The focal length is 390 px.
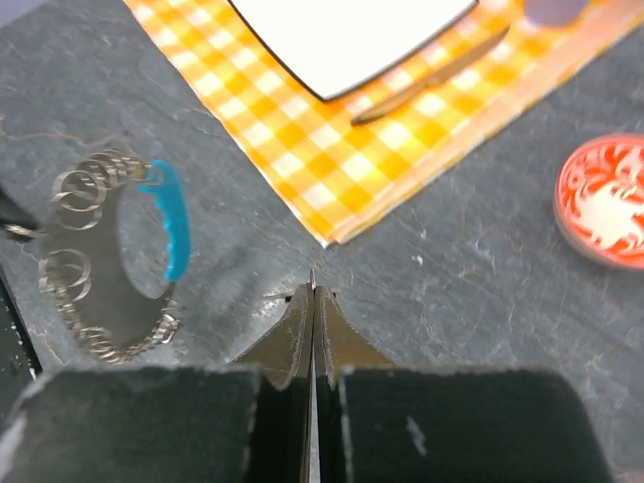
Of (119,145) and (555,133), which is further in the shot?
(119,145)

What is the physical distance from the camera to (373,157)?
0.40 m

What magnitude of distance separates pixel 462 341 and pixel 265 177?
9.70 inches

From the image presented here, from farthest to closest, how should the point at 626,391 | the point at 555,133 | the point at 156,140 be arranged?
the point at 156,140 → the point at 555,133 → the point at 626,391

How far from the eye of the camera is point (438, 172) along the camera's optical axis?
1.274 ft

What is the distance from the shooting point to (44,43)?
51.8 cm

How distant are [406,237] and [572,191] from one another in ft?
0.49

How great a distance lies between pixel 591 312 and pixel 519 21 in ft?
1.07

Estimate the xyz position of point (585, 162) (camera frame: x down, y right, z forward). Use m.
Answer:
(-0.069, 0.228, 0.334)

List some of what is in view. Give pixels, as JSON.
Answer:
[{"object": "keyring", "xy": [101, 264]}, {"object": "key", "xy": [311, 278]}]

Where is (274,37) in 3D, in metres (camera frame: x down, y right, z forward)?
(-0.237, -0.053, 0.453)

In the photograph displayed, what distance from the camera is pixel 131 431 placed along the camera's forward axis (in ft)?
0.10

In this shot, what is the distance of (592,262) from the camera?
1.142 feet

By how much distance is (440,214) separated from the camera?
0.38 m

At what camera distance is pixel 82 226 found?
0.22 metres

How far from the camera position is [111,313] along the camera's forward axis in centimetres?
25.5

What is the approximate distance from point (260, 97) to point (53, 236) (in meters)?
0.29

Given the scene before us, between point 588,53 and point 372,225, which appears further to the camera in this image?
point 588,53
